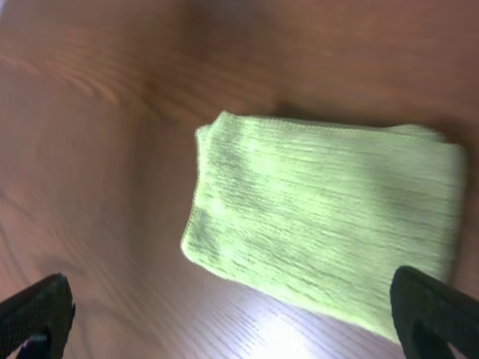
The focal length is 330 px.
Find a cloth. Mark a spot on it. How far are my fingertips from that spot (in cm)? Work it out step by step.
Where the fingertips would meet: at (222, 295), depth: about 9.5 cm
Cloth: at (326, 203), depth: about 17.6 cm
Forward = object depth - fingertip depth = 17.6 - 9.5 = 8.1 cm
Right of the fingertips: about 5.5 cm
Down from the fingertips: about -2.0 cm
Straight-line distance = sqrt(forward^2 + right^2 + down^2) = sqrt(8.1^2 + 5.5^2 + (-2.0)^2) = 10.0 cm
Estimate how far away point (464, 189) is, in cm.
17.6
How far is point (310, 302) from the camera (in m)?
0.17
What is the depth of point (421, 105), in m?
0.20
